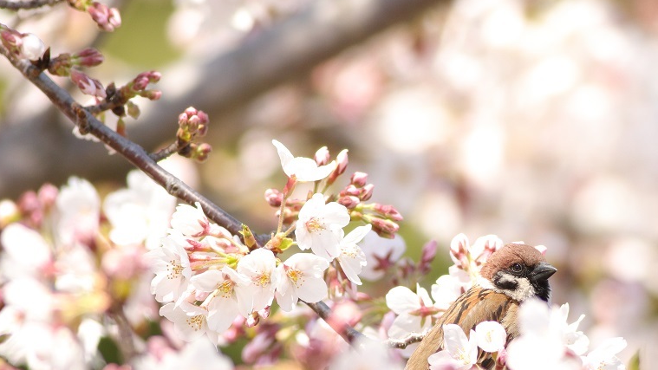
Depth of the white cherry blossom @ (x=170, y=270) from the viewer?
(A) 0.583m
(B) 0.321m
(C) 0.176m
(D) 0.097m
A
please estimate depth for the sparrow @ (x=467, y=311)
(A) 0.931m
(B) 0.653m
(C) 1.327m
B
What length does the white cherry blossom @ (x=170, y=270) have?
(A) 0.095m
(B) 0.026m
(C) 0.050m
B
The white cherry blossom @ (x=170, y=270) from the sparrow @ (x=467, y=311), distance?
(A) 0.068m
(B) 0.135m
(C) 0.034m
B
